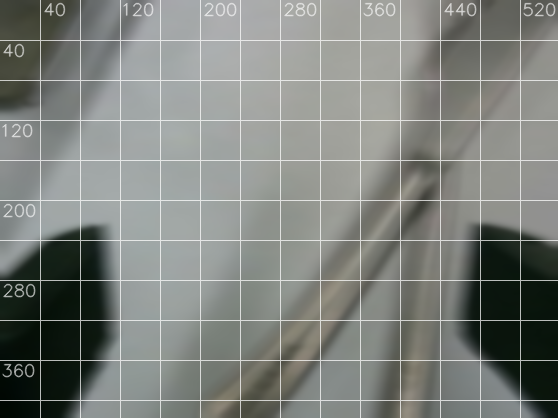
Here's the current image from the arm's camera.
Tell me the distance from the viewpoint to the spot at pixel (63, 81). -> About 6.8 inches.
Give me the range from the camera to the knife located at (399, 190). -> About 6.6 inches.
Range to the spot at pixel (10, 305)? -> About 2.6 inches.
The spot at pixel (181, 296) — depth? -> About 6.4 inches.
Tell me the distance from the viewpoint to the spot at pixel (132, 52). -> About 7.0 inches.
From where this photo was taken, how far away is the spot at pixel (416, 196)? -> About 6.6 inches.
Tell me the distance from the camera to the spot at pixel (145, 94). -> About 6.9 inches.
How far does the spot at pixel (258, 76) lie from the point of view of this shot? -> About 6.9 inches.
